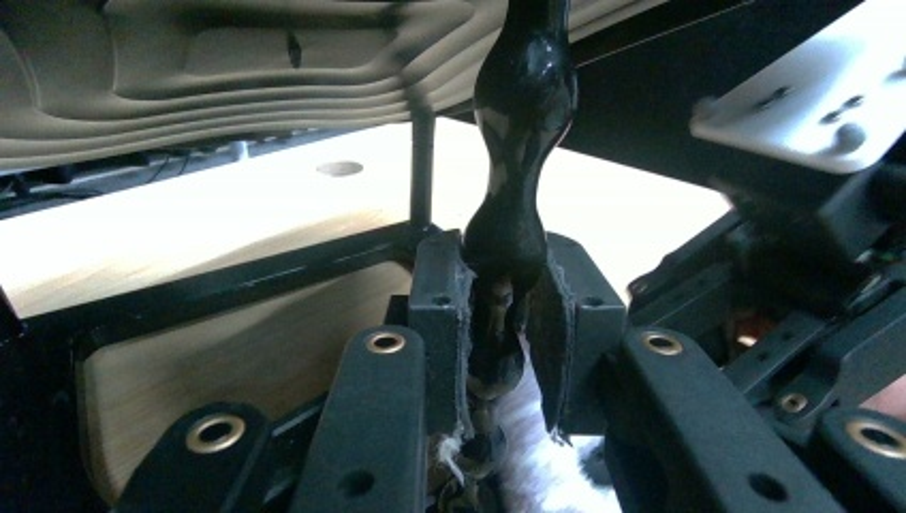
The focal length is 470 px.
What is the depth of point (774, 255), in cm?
15.9
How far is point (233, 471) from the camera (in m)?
0.052
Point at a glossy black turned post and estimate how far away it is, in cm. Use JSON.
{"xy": [526, 75], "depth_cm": 7.6}
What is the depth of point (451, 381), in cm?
8.2
